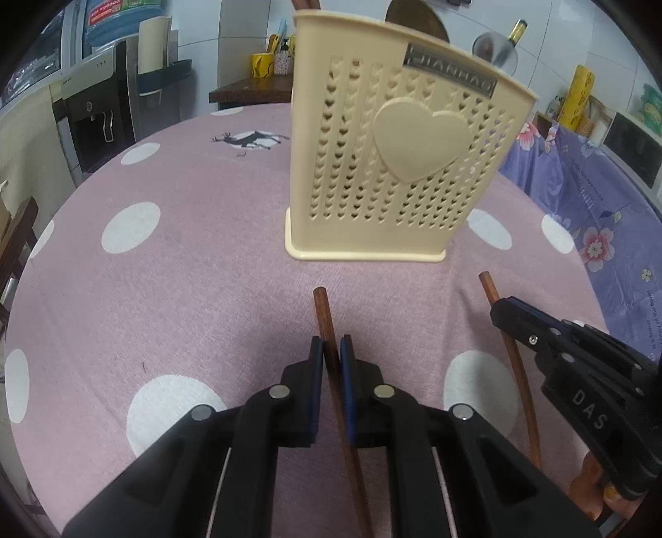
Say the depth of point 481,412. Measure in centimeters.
~12.6 cm
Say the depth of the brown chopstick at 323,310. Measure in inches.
~5.5 in
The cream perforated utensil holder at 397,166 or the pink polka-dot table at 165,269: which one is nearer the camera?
The cream perforated utensil holder
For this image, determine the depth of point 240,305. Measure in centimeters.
~15.3 cm
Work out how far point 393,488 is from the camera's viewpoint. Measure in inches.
~1.8 in
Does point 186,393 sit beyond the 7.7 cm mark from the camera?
Yes
